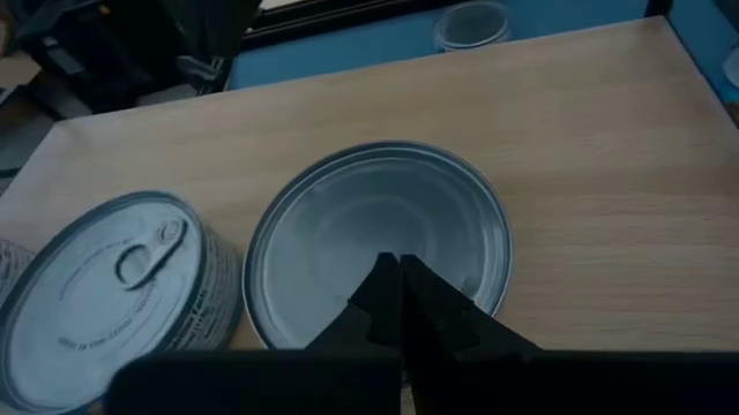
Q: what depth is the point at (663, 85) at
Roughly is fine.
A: The depth is 16 centimetres.
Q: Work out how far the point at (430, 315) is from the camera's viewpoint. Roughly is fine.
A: It's 7 centimetres away.
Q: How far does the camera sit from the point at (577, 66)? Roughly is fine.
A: That's 18 centimetres.
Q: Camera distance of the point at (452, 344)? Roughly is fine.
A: Around 6 centimetres.
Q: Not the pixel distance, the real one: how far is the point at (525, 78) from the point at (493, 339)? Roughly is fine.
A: The distance is about 16 centimetres.
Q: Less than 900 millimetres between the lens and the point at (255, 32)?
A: Yep
